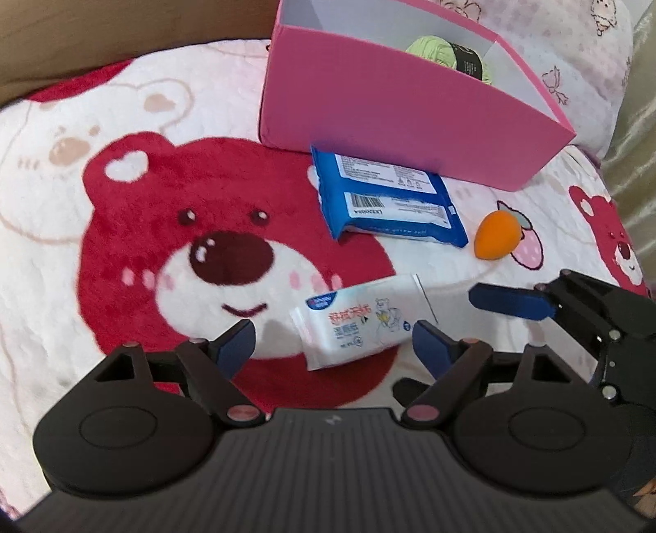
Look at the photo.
Query: Of the spot at <433, 230> and the spot at <238, 56>, which has the smaller depth?
Result: The spot at <433, 230>
Query: What's the as-the-crow-flies distance from the spot at <458, 107> to the spot at <272, 349> (cm)?
Result: About 21.2 centimetres
Query: Let me know whether the spot at <458, 107> is farther from the camera than 40 centimetres. True or false?
Result: False
Query: More than 8 centimetres between the camera and the spot at <272, 349>? True or false?
Result: True
